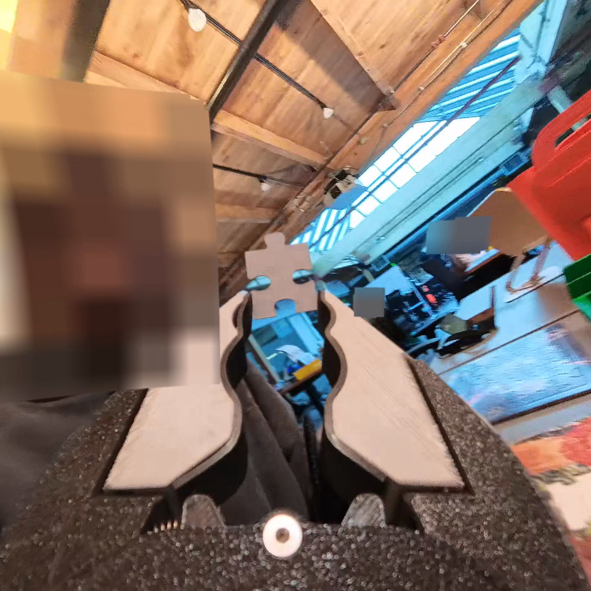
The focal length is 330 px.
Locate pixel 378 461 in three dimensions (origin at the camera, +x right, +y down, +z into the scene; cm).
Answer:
(1.7, 3.4, 6.4)

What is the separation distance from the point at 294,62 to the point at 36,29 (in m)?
2.539

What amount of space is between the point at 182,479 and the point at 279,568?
0.025 meters

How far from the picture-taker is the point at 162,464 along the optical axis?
0.203ft

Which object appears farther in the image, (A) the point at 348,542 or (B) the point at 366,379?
(B) the point at 366,379

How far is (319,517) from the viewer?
39.8 centimetres

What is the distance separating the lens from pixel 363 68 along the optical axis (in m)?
4.306

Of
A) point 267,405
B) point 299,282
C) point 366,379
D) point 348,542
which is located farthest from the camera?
point 267,405

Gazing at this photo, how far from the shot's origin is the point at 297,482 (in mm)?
428

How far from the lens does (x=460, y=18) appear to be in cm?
431.5

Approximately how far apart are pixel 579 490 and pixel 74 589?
35.3cm

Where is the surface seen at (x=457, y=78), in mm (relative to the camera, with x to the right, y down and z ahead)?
(2061, -2726, 4582)

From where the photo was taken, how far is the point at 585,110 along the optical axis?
1.975 feet

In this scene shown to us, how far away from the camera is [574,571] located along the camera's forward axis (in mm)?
48

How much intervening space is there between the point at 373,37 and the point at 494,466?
4841mm

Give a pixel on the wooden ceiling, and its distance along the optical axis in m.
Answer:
(298, 63), 3.661 m

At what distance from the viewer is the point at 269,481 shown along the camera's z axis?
0.402m
